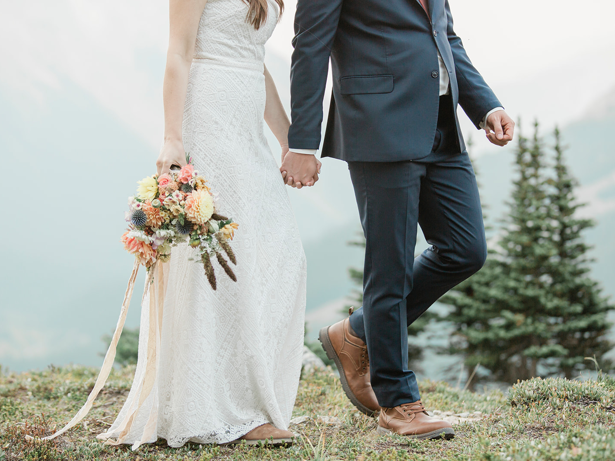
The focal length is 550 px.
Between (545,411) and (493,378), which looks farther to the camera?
(493,378)

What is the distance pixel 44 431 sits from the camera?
2.69m

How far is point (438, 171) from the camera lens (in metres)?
2.53

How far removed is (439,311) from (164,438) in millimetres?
15147

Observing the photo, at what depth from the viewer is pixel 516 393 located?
3.11m

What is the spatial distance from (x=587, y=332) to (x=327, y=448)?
48.4ft

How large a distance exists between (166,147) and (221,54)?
516 mm

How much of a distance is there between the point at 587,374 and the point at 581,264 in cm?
1323

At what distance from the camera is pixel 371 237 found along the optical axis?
2501 millimetres

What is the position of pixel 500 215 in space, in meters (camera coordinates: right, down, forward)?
(5.53, -0.43, 15.93)

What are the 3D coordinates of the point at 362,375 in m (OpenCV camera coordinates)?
(0.29, 0.76, 2.90)

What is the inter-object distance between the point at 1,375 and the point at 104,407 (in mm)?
1689

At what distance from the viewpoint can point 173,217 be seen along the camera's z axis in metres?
2.11

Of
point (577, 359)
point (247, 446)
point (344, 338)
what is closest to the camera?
point (247, 446)

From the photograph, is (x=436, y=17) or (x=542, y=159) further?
(x=542, y=159)

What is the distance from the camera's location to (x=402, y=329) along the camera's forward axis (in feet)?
8.34

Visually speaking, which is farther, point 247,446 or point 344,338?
point 344,338

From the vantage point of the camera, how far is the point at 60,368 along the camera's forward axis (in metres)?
4.81

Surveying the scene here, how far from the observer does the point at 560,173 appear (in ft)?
50.1

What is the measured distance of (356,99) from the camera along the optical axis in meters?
2.44

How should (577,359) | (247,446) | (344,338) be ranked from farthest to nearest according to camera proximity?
(577,359)
(344,338)
(247,446)

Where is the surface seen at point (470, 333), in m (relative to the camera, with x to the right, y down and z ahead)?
(4.46, 2.81, 15.21)

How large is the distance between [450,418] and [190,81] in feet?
7.61
